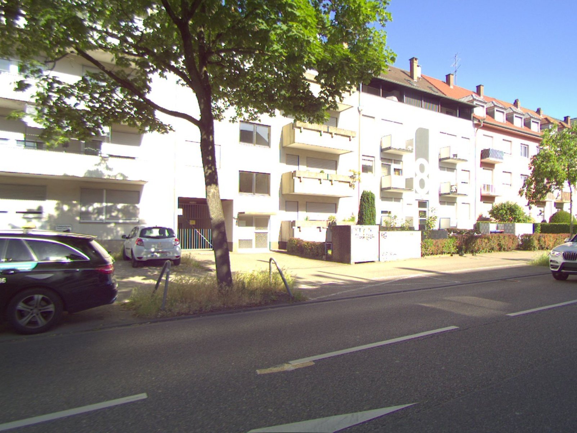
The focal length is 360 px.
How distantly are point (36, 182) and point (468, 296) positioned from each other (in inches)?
668

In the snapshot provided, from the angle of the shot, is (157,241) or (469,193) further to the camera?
(469,193)

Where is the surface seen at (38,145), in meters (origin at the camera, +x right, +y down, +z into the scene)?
(-10.79, -2.92, 15.41)

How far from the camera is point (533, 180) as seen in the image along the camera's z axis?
55.5 ft

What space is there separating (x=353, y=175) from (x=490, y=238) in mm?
8436

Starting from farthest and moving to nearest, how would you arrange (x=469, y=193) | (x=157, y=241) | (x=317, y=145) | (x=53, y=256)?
(x=469, y=193) → (x=317, y=145) → (x=157, y=241) → (x=53, y=256)

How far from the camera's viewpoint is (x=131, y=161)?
15956mm

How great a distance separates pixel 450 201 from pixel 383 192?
802cm

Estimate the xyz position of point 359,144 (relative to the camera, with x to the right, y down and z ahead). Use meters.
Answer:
(4.95, -4.86, 24.88)

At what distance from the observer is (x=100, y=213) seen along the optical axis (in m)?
16.6

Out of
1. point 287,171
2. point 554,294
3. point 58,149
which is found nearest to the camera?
point 554,294

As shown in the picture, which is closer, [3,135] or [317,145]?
[3,135]

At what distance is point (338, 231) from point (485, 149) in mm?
23267

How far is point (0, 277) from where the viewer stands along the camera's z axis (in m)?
5.03

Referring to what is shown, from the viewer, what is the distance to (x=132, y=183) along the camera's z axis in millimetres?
17273

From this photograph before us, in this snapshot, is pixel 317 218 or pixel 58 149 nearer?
pixel 58 149

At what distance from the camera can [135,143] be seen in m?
17.4

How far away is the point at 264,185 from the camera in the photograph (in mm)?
21620

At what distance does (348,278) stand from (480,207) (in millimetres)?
27308

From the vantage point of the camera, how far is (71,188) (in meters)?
16.0

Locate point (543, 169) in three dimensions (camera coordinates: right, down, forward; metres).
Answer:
(11.28, -2.02, 15.64)

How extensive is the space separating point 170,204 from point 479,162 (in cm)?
2746

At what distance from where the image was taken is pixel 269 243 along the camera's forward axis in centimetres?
2120
